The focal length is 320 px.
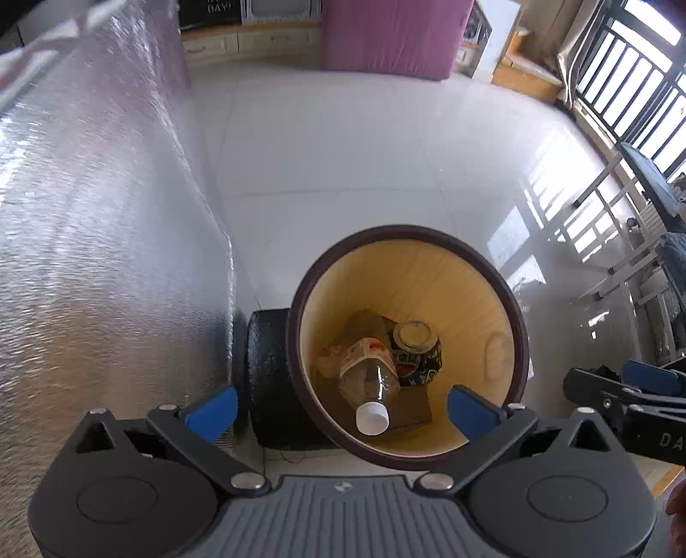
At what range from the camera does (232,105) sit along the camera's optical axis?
1132 millimetres

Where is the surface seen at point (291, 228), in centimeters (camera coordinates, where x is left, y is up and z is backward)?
(14.7, 22.6, -90.6)

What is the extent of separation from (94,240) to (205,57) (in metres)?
1.863

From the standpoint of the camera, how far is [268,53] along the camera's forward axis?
1.339m

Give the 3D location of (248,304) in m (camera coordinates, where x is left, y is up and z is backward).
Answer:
(0.188, 0.003, -0.625)

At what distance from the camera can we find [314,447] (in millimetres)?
486

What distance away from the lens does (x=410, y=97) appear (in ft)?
4.235

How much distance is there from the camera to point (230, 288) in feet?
1.482

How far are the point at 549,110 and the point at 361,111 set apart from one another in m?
1.499

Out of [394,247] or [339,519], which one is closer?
[339,519]

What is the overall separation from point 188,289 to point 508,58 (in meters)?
2.221

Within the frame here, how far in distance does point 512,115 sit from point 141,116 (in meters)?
1.896

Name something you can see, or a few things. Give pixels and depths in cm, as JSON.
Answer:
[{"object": "bin", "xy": [494, 277], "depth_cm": 32.9}, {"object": "plastic bottle", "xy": [371, 374], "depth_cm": 35.1}, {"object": "crushed can", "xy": [418, 350], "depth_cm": 45.3}, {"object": "silver foil sheet", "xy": [107, 258], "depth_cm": 17.2}, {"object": "black bag", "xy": [268, 378], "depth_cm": 53.5}]

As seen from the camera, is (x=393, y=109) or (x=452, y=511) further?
(x=393, y=109)

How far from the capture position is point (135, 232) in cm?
20.9

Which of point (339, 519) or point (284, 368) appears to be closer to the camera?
point (339, 519)

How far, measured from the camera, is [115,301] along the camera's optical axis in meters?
0.181

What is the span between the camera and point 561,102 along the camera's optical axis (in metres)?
1.537
